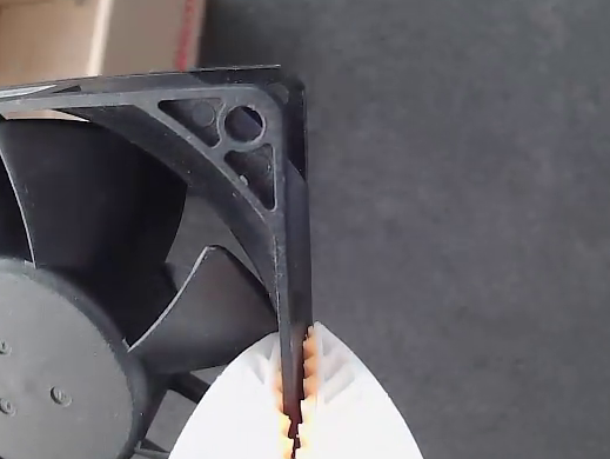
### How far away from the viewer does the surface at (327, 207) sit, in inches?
13 inches

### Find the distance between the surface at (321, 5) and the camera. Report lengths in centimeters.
32 centimeters

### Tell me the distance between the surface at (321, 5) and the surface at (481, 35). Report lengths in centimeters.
8 centimeters

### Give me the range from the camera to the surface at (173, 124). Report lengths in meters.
0.11 meters

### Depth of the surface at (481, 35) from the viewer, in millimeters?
294 millimeters

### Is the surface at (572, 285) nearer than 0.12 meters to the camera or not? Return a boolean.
false

